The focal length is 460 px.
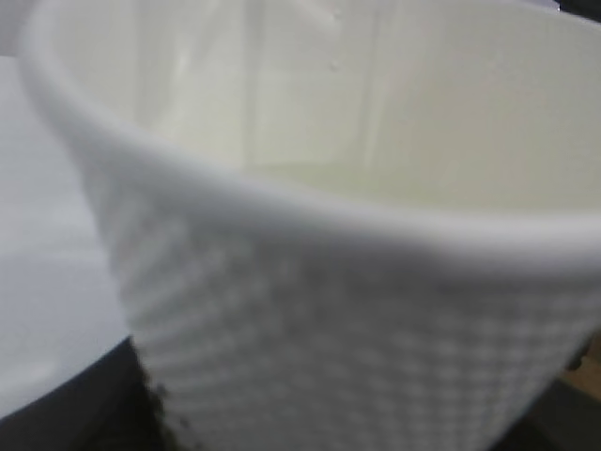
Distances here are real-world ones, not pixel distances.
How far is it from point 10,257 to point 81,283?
0.038 meters

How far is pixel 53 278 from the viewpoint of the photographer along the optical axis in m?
0.235

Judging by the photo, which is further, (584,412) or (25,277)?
(25,277)

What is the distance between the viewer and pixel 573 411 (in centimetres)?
7.0

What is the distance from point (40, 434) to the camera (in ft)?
0.209

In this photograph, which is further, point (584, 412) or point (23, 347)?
point (23, 347)

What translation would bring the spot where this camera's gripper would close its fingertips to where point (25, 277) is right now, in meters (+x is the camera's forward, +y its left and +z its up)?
(0.111, 0.140, 0.000)

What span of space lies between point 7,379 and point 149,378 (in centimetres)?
14.3

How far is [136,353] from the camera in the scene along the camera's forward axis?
89mm

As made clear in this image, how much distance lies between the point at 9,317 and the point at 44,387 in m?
0.044

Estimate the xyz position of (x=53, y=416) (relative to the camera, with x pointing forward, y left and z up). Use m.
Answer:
(0.069, 0.037, -0.030)

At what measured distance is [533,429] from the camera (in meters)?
0.065

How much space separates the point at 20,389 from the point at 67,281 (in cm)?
6.3

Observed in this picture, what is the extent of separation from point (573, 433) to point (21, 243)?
26.3cm

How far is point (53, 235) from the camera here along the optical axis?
258 millimetres

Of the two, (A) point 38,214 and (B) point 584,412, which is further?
(A) point 38,214

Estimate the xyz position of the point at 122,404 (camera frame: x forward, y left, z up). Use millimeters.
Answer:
(73, 28, -30)

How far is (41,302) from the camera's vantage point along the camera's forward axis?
0.733 ft

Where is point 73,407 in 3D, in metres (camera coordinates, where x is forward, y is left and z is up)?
(0.072, 0.035, -0.030)

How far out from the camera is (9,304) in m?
0.217

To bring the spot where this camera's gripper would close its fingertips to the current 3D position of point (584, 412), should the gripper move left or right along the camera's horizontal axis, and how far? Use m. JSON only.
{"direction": "right", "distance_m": 0.040}

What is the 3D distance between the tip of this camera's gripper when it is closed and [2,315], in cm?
16.6

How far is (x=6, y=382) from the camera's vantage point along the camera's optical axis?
0.185 m

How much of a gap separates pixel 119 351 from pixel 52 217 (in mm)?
211
